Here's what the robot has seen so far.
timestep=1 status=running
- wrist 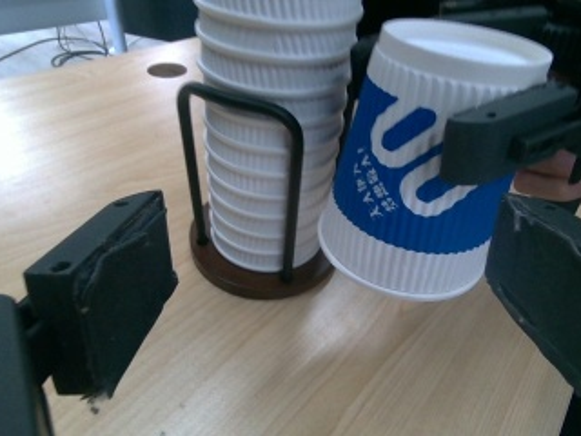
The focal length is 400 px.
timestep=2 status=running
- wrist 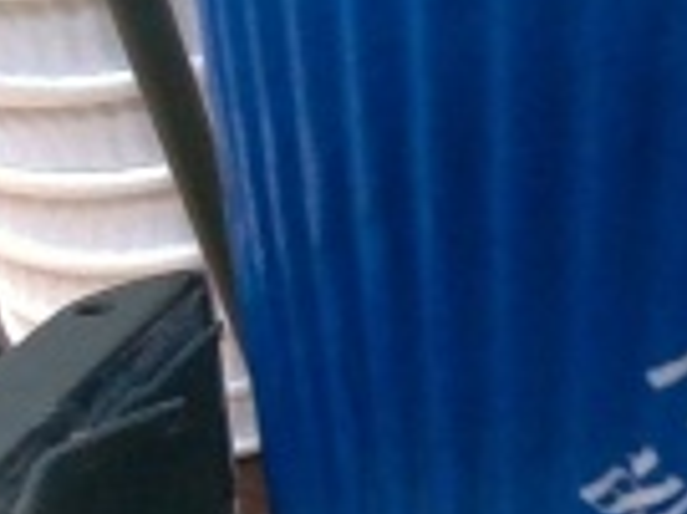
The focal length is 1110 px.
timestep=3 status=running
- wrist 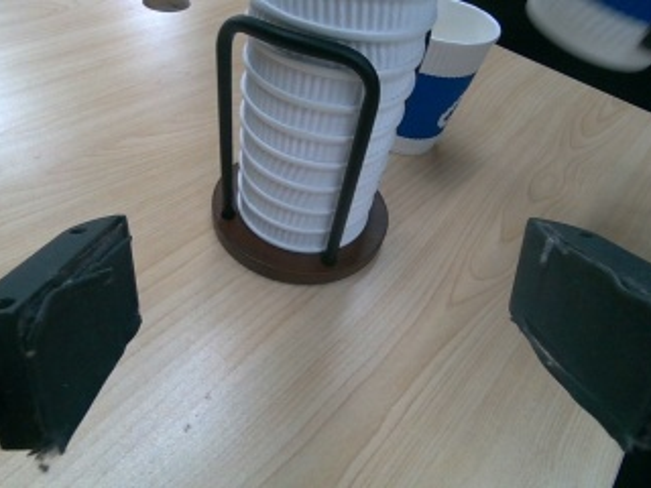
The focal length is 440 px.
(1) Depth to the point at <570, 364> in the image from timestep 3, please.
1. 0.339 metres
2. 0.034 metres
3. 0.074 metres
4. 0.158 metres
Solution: 3
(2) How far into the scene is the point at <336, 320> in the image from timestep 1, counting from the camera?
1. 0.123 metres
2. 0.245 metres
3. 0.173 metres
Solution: 2
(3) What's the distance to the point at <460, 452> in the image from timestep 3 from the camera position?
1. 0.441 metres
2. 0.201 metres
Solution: 2
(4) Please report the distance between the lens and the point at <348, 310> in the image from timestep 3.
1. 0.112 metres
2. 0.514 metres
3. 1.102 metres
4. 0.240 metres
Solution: 4
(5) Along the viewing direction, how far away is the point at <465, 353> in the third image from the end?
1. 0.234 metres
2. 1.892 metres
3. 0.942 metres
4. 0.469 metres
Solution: 1
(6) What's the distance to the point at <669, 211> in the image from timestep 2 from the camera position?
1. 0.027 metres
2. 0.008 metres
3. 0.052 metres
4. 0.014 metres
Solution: 3
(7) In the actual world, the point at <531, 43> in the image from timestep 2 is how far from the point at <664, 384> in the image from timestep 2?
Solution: 0.020 metres
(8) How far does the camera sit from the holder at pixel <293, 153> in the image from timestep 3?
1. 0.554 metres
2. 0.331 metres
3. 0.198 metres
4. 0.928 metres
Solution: 3
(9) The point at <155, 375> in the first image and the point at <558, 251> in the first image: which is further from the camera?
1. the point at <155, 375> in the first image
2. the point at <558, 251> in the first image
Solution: 1
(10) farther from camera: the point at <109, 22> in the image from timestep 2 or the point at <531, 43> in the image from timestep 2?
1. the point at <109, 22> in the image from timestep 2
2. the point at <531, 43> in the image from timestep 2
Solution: 1
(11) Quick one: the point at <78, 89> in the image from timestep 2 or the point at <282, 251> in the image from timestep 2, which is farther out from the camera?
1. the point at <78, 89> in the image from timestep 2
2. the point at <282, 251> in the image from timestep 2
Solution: 1
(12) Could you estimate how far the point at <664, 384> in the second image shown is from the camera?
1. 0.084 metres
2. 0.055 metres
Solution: 2
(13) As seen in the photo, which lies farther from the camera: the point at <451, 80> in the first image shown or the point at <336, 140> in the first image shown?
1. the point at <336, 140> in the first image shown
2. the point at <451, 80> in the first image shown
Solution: 1
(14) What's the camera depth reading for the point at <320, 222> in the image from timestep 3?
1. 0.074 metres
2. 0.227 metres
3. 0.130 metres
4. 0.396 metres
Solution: 2
